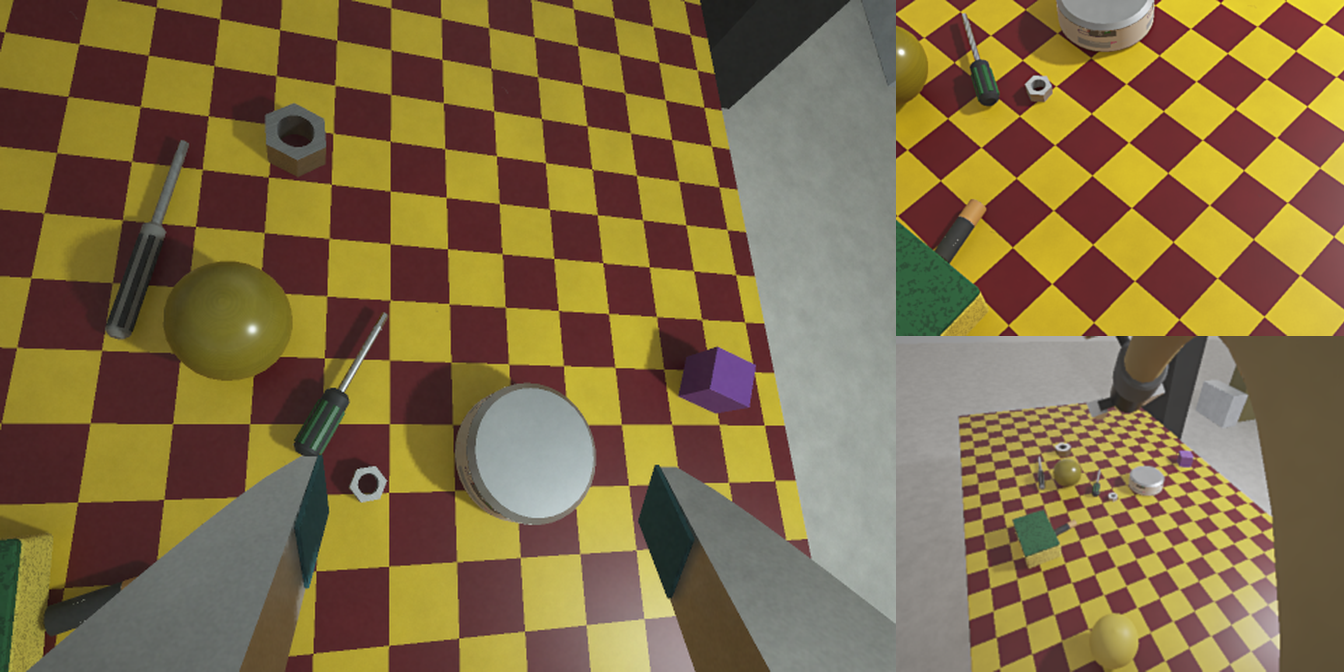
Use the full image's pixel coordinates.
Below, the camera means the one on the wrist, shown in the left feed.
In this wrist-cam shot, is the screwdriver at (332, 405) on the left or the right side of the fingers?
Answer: left
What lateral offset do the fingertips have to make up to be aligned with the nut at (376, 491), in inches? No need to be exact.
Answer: left by 2
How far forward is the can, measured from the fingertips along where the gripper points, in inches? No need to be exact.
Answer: 6
